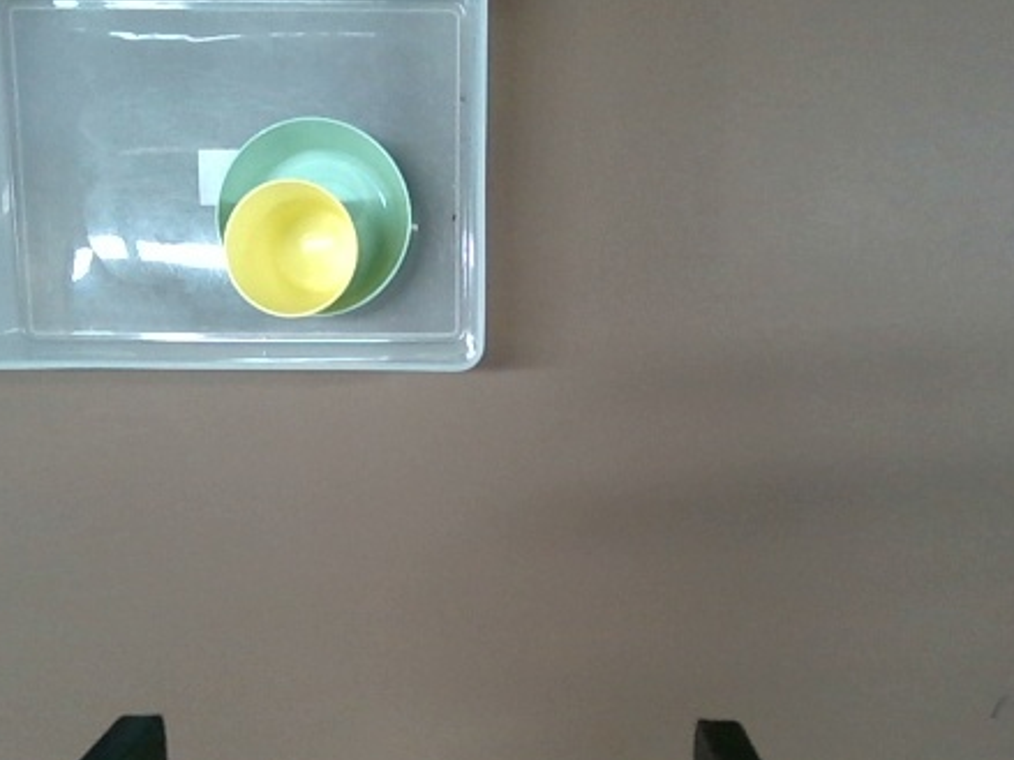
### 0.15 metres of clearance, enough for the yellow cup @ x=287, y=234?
yes

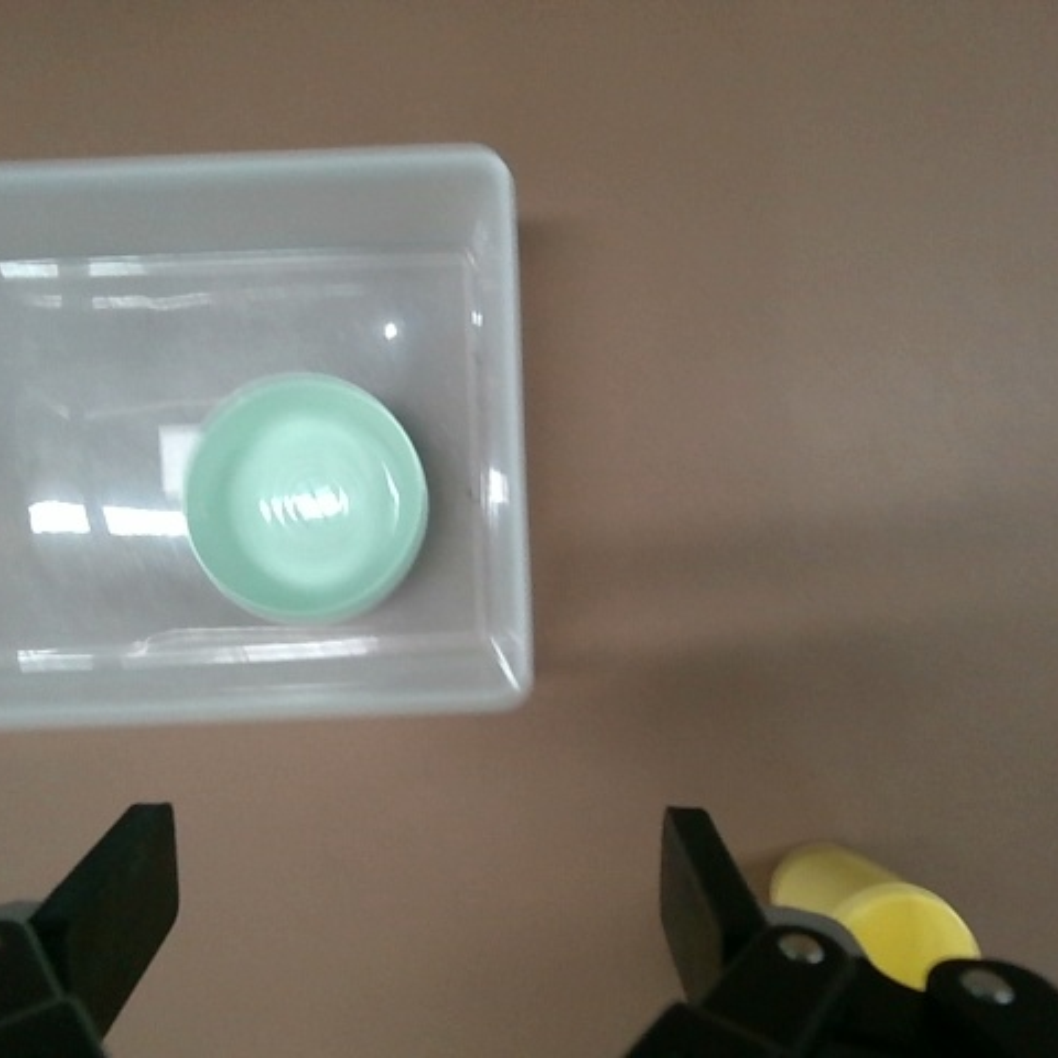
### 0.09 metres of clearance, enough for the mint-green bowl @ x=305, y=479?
no

